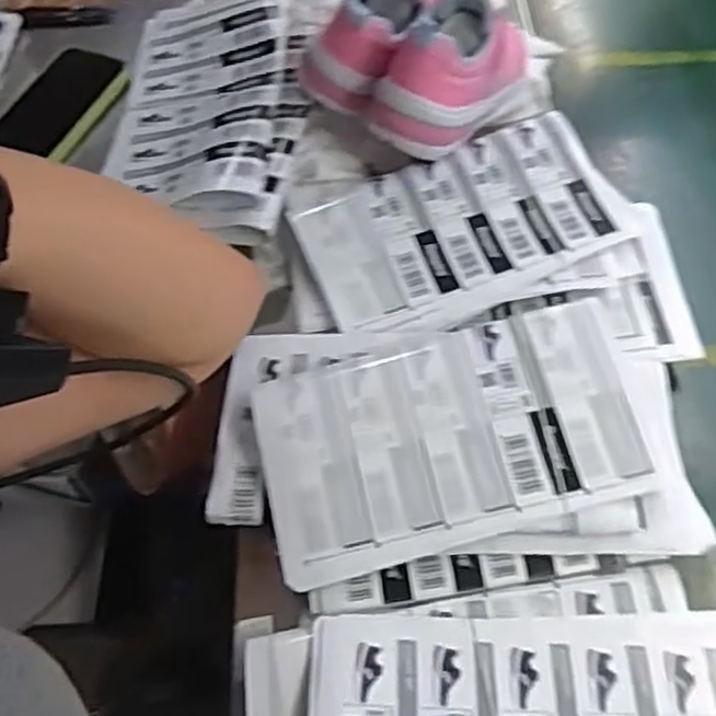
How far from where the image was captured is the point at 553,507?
466 mm

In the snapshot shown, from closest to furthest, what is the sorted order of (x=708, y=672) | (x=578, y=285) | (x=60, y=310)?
(x=60, y=310), (x=708, y=672), (x=578, y=285)

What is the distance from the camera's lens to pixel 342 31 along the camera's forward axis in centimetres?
58.2

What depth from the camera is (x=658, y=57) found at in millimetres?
759

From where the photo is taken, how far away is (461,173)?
1.974 ft

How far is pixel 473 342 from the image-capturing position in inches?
20.24

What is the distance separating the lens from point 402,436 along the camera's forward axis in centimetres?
48.9

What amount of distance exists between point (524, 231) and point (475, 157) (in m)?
0.074

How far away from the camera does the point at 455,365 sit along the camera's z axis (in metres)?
0.506

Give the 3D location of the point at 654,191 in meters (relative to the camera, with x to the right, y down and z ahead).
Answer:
(0.256, -0.145, 0.665)

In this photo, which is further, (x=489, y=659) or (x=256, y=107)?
(x=256, y=107)

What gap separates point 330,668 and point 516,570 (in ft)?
0.400

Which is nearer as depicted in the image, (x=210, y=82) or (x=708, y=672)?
(x=708, y=672)

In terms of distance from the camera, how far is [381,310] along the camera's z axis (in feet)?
1.855

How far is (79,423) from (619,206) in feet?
1.480

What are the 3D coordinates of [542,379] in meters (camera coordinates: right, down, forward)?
(0.118, 0.013, 0.497)

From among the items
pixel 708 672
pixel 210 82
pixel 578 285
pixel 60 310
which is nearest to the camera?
pixel 60 310

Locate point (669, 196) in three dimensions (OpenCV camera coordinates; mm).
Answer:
(269, -139, 662)

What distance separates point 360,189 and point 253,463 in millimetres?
232

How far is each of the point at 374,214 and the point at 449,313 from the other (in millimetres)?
99

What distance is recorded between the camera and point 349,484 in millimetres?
481

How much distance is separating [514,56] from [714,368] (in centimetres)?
30.6

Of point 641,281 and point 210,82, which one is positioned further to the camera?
point 210,82
